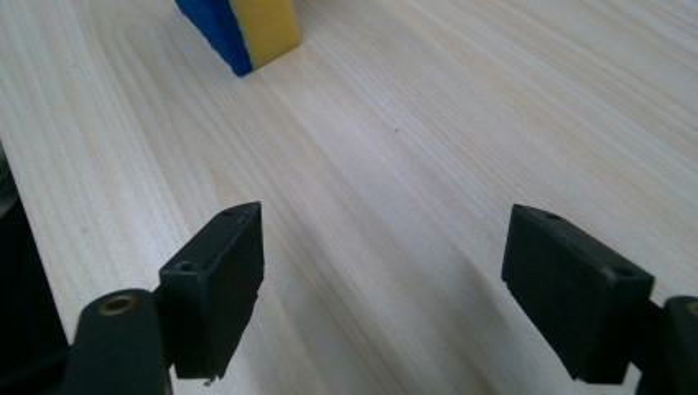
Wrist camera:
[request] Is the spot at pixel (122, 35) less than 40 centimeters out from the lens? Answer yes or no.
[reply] yes
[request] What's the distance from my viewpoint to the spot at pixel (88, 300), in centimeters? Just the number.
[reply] 12.0
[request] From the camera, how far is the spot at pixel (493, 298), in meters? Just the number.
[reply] 0.113
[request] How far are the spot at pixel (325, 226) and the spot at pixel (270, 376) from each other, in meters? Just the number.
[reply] 0.050
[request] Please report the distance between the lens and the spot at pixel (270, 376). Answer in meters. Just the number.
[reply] 0.107
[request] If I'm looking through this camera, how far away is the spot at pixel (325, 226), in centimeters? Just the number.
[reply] 12.7
